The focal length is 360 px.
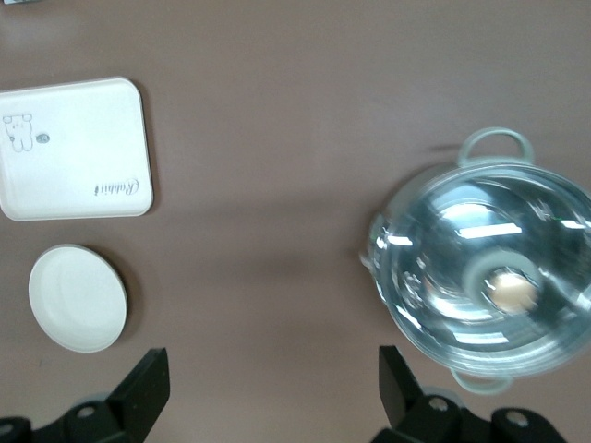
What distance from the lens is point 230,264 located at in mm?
589

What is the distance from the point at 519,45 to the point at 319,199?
331 mm

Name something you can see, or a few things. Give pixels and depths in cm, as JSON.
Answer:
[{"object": "tray", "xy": [75, 147], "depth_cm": 60.1}, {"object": "plate", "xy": [78, 297], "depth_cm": 65.5}]

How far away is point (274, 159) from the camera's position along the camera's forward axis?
21.48 inches

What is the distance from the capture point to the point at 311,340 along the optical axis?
1.916 ft

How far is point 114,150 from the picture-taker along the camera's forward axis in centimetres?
58.9

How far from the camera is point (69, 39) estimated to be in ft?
1.888

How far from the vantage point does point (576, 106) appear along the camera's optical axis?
18.06 inches

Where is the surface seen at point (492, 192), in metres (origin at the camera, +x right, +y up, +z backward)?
(0.253, 0.040, -0.462)

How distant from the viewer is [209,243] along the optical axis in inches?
23.21

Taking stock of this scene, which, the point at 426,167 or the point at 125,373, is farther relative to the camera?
the point at 125,373

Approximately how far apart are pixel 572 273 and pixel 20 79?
2.865 ft

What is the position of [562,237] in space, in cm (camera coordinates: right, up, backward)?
(31.4, -1.7, -42.0)

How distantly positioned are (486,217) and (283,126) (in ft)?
1.020

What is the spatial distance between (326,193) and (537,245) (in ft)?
0.938

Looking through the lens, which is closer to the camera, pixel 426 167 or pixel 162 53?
pixel 426 167

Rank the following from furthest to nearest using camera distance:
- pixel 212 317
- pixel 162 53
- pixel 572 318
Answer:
pixel 212 317, pixel 162 53, pixel 572 318

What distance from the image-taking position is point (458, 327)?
460 millimetres
